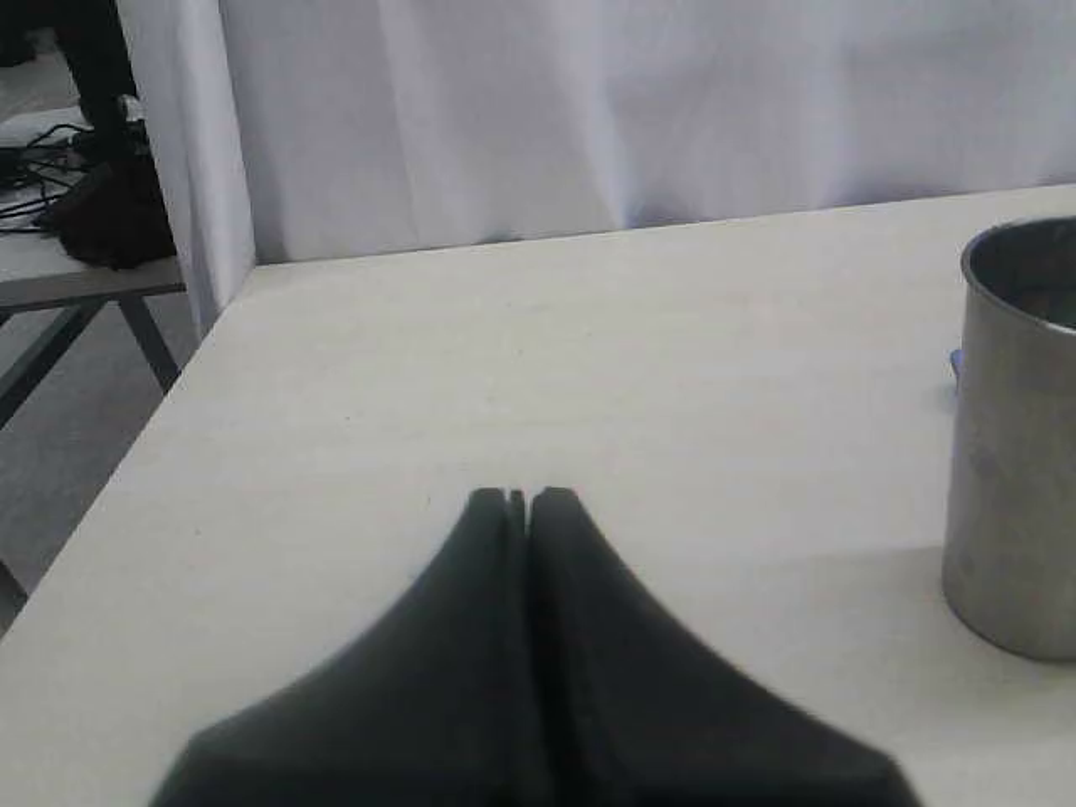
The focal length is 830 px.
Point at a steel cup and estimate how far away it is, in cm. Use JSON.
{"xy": [1019, 454], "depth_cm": 25.9}
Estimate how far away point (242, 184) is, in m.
0.65
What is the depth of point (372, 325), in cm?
58.1
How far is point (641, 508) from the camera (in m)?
0.39
